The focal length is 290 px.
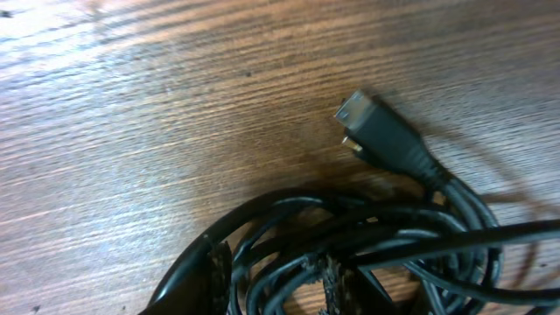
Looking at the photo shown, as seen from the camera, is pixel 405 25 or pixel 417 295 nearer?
pixel 405 25

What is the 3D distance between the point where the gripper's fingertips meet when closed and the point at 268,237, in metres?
0.021

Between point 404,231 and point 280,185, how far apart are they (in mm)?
48

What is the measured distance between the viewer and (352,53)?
9.1cm

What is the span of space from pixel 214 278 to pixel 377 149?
65 mm

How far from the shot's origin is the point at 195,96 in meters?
0.092

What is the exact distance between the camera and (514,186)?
4.93 inches

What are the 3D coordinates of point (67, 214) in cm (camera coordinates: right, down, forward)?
(-8.1, 2.1, 10.6)

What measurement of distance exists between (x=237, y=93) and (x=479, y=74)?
85mm

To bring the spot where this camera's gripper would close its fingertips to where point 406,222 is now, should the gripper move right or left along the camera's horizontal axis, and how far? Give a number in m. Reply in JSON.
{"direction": "right", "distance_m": 0.047}

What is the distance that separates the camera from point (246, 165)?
105mm

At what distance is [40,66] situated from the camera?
3.25 inches

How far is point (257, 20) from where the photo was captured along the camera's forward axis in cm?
8.4

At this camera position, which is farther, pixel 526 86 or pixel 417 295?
pixel 417 295

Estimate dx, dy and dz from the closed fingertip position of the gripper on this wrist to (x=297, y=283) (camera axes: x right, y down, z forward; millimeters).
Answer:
(8, 16, 17)

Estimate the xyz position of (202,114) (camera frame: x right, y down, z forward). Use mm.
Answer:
(-26, -15, 95)

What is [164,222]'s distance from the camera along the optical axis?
113 millimetres

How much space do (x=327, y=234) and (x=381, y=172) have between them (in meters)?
0.032

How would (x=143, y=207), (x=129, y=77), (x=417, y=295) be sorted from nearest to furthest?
(x=129, y=77)
(x=143, y=207)
(x=417, y=295)

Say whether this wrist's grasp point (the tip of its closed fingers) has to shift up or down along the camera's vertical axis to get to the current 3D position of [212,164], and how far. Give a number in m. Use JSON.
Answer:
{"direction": "up", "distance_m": 0.031}

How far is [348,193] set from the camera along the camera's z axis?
0.113 m

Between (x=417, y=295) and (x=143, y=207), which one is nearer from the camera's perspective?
(x=143, y=207)

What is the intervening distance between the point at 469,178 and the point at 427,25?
0.068 m

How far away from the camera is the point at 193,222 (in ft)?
0.375

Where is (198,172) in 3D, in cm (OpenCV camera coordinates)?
(-3.0, 0.5, 10.4)

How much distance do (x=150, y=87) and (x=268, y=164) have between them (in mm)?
47

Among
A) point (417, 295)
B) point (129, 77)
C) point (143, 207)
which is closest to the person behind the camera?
point (129, 77)
